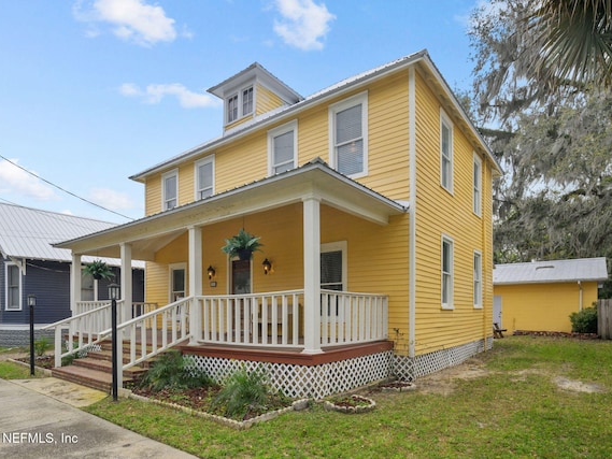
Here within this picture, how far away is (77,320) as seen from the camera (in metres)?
11.6

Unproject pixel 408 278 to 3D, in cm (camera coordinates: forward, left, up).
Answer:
(830, -196, -95)

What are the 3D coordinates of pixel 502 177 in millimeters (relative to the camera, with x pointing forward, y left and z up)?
(21497, -9752, 2562)

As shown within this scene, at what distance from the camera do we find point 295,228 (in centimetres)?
1019

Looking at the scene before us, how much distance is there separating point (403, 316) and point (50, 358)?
937 centimetres

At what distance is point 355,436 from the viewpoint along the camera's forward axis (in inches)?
194

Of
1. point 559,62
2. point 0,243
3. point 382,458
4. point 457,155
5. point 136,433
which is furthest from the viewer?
point 0,243

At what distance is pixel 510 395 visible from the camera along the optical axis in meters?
7.00

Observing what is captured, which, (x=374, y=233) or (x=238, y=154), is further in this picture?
(x=238, y=154)

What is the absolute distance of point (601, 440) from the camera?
484 centimetres

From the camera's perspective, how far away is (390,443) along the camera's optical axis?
15.5 ft

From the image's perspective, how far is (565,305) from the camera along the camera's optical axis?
1807cm

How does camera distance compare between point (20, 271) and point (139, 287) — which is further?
point (139, 287)

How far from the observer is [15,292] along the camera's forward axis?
16184 millimetres

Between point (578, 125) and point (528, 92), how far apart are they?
419 centimetres

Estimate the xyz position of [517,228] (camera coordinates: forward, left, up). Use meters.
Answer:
(20.44, -9.98, 0.06)

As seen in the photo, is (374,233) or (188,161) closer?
(374,233)

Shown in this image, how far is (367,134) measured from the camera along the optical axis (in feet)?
30.0

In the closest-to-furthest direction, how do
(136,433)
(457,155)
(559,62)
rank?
1. (136,433)
2. (559,62)
3. (457,155)

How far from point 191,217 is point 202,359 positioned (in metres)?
2.80

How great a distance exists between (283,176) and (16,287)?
14.3m

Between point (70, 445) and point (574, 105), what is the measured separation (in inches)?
836

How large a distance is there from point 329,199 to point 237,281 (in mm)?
5321
